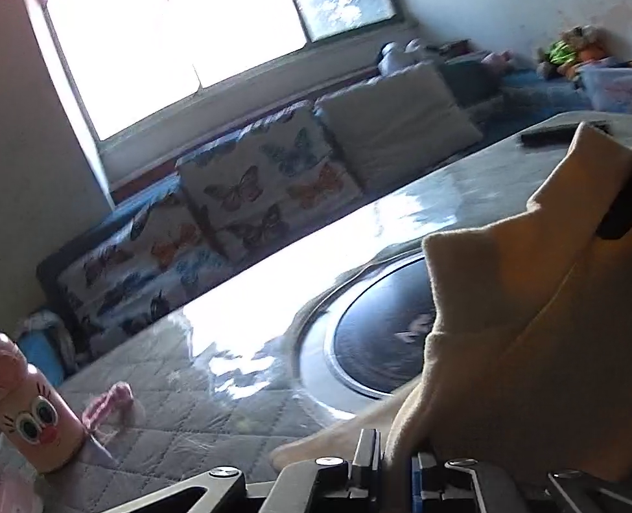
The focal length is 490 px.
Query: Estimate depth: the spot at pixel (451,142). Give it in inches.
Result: 80.2
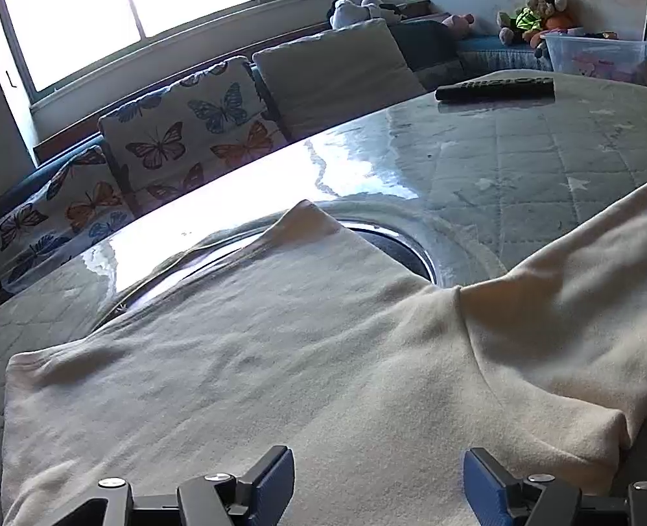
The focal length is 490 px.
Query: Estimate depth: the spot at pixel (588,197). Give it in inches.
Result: 12.2
